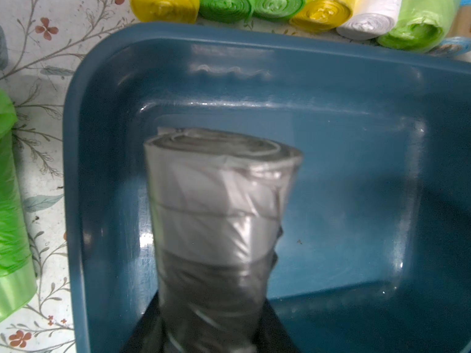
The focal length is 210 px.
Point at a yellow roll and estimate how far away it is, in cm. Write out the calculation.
Pixel: (169, 3)
Edge pixels: (130, 4), (199, 4)
Size in the image = 199 - 130 = 69 px
True size: about 4.6 cm
Distance from the camera = focal length * true size / size in the image = 210 * 4.6 / 69 = 14.0 cm
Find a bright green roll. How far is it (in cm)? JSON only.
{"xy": [429, 2], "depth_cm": 16.7}
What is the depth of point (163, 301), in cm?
6.6
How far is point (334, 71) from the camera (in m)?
0.146
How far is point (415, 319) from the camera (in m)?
0.223
